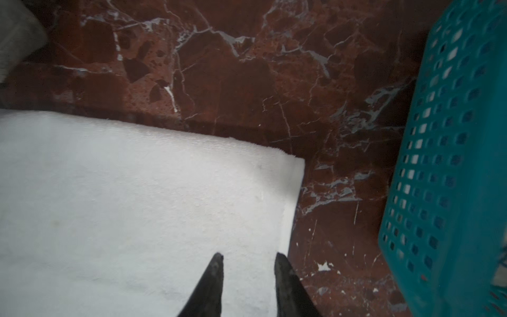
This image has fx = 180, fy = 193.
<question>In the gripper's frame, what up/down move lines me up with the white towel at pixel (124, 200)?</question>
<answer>0.038 metres down</answer>
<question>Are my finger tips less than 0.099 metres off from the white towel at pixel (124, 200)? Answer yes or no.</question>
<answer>no</answer>
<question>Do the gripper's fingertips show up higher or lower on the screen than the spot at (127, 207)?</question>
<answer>lower</answer>
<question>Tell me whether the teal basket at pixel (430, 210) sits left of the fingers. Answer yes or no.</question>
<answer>no</answer>
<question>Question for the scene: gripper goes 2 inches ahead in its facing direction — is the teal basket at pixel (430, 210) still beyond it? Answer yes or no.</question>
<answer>no</answer>
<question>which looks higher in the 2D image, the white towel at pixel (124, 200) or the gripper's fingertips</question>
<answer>the white towel at pixel (124, 200)</answer>
